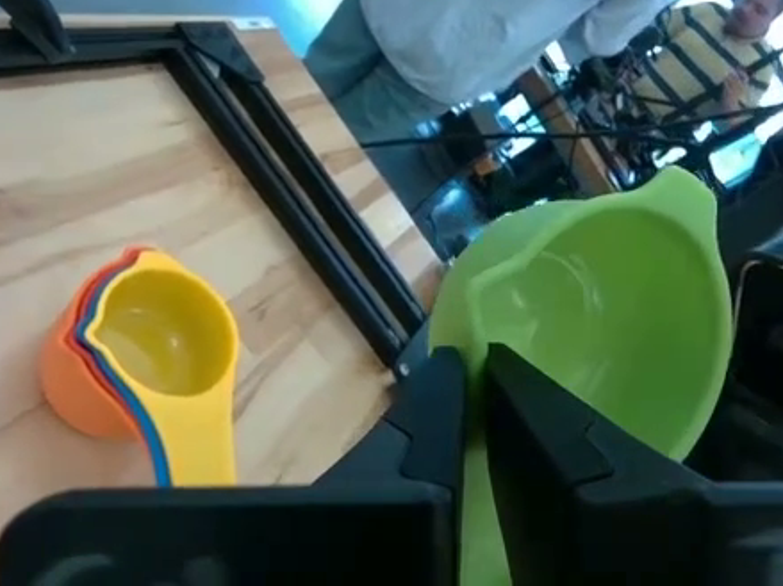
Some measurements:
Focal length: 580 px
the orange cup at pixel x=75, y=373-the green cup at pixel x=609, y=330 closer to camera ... green cup
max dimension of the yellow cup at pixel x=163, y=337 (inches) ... 3.8
